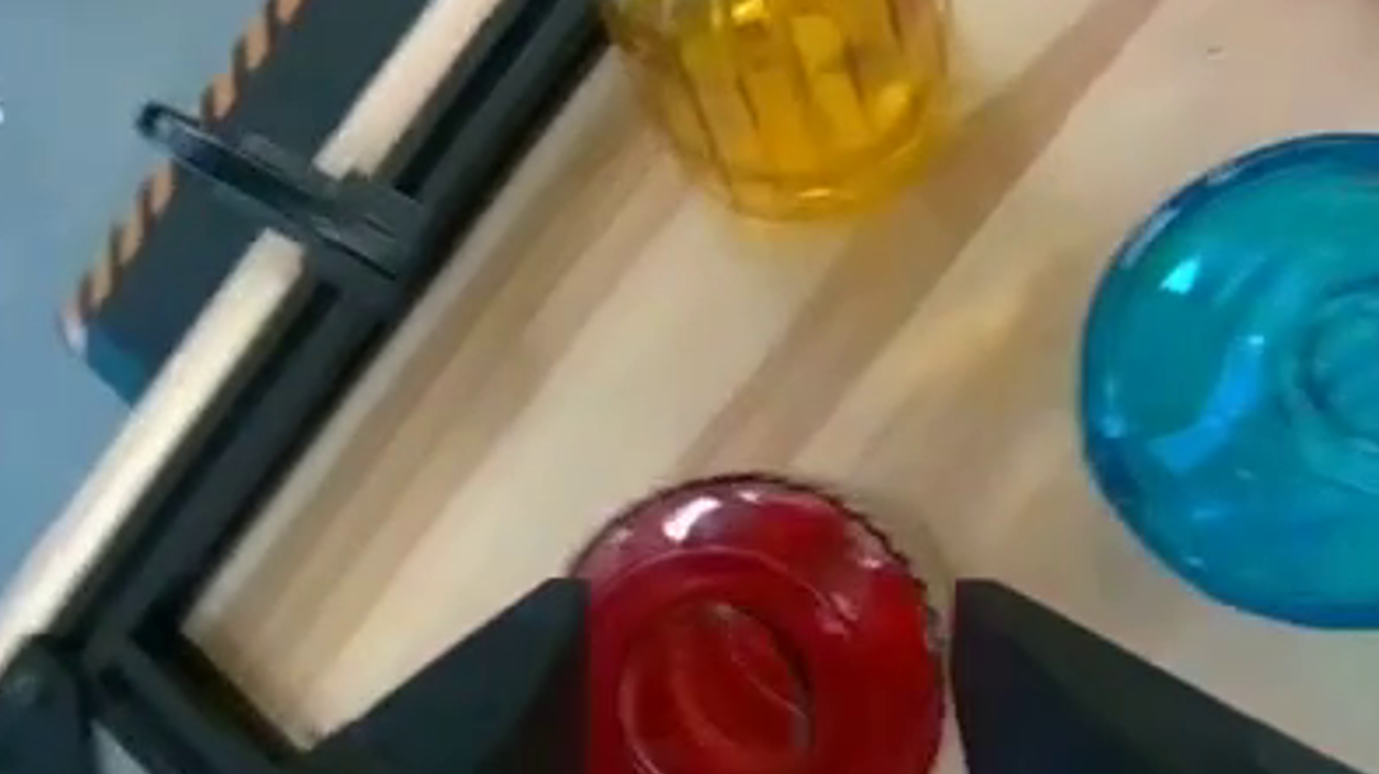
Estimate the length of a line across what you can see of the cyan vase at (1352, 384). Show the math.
Physical size ≈ 6.8 cm
Opposite edges: (1352, 134), (1352, 628)
Apparent size = 628 − 134 = 494 px
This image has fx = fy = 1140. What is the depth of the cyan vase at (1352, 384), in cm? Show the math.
Depth = focal length × physical size ÷ apparent size = 1140 × 6.8 ÷ 494 = 15.7 cm
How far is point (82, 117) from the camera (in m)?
1.332
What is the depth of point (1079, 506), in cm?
23.6
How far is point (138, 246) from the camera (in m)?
1.284
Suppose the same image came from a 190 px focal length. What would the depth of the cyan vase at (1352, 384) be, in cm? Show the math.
Depth = focal length × physical size ÷ apparent size = 190 × 6.8 ÷ 494 = 2.6 cm
